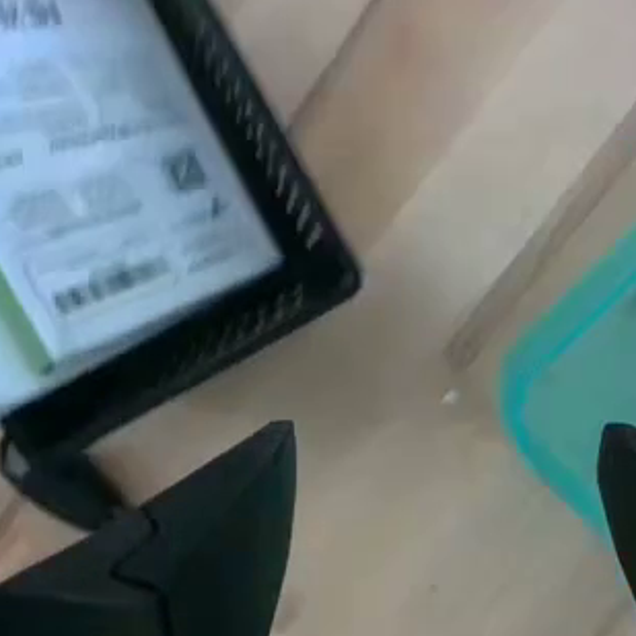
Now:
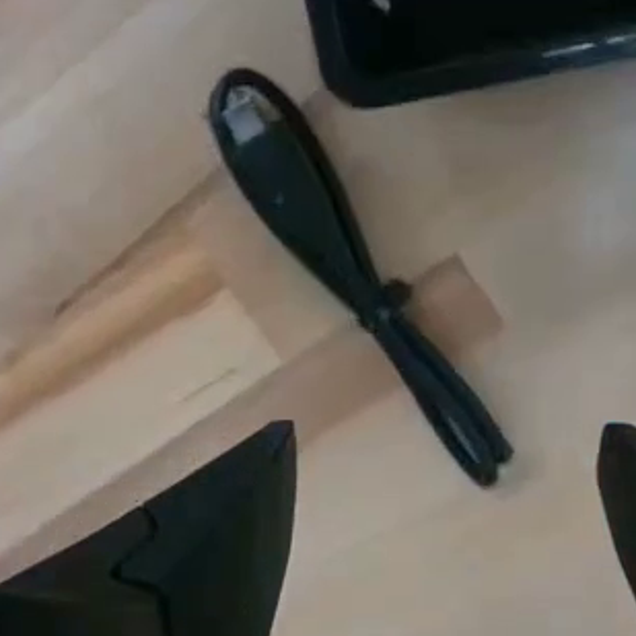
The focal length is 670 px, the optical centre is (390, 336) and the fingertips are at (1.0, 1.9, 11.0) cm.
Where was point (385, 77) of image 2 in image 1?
[74, 435]
